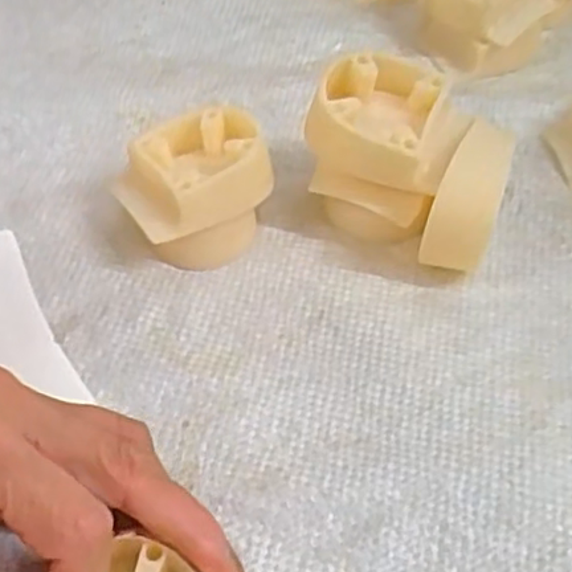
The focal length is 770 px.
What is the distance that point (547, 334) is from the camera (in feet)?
1.009

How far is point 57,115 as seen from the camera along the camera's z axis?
0.368 meters

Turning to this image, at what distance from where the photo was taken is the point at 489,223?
29.8 centimetres

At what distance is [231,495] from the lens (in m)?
0.250

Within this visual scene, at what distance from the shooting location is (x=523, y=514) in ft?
0.823

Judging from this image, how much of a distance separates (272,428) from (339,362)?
0.039m

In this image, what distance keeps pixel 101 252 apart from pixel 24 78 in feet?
0.391

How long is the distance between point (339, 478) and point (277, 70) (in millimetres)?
237

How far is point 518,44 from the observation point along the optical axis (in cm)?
41.5

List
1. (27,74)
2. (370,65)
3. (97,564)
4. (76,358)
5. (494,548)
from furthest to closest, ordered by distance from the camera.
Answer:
(27,74) → (370,65) → (76,358) → (494,548) → (97,564)

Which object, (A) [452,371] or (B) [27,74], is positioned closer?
(A) [452,371]

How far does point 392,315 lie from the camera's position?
0.308 metres

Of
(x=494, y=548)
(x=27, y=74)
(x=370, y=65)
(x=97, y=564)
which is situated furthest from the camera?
(x=27, y=74)

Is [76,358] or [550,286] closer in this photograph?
[76,358]

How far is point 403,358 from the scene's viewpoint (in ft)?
0.962

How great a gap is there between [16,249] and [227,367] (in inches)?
4.11

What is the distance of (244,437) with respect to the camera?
10.45 inches

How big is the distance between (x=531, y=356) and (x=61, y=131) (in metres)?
0.231

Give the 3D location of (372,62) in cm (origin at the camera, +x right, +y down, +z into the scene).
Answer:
(3.4, -8.6, 31.1)

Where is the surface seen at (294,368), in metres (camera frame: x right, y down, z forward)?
(0.003, 0.031, 0.288)

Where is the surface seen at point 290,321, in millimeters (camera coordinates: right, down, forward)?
(2, 14, 304)

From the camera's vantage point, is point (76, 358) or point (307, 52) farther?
point (307, 52)

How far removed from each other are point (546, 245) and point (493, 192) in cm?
5.9
